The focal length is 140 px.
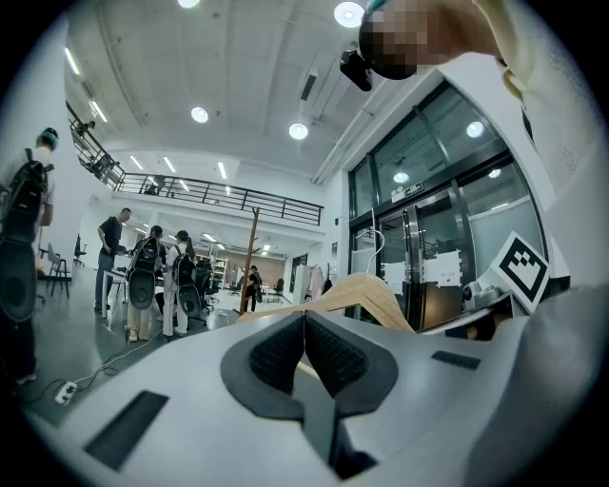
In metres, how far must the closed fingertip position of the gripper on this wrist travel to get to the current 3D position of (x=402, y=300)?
2.768

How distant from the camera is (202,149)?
13.677 feet

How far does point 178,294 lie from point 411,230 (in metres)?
3.814

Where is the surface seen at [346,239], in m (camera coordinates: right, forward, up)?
(1.181, 3.909, 0.079)

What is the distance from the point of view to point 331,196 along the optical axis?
4.761 metres

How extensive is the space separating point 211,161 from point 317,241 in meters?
5.835

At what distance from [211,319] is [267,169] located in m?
5.127

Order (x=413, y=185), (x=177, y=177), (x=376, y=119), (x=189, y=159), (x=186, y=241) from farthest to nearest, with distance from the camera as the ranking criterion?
(x=189, y=159)
(x=177, y=177)
(x=376, y=119)
(x=413, y=185)
(x=186, y=241)

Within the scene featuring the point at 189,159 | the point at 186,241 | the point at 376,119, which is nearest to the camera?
the point at 186,241

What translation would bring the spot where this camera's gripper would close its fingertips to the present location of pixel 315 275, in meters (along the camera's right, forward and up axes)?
(0.277, 3.550, -0.812)

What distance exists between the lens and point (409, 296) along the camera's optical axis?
1965 millimetres

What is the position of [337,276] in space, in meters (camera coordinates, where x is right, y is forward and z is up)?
(0.860, 3.653, -0.899)

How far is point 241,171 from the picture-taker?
475.5 centimetres

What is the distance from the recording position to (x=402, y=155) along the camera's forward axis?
100.66 inches

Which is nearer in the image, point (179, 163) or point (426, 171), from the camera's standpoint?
point (426, 171)

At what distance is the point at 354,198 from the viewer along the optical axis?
420.8 cm

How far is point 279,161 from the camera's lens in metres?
4.897

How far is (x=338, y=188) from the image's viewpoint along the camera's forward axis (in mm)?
4411

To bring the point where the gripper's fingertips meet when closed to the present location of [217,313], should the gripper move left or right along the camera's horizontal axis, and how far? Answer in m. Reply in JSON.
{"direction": "left", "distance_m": 2.206}

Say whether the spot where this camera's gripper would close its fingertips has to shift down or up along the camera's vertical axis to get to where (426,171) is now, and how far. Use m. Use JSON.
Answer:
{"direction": "up", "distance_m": 1.356}

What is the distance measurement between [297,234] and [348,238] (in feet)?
5.316

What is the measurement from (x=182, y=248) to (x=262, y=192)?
3.444 meters

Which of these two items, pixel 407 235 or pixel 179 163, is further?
pixel 179 163

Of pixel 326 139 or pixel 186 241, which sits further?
pixel 326 139

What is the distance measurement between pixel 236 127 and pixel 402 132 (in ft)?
16.982

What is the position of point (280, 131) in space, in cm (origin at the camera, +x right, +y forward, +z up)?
(-81.7, 413.8, 374.2)

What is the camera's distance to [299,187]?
5281 millimetres
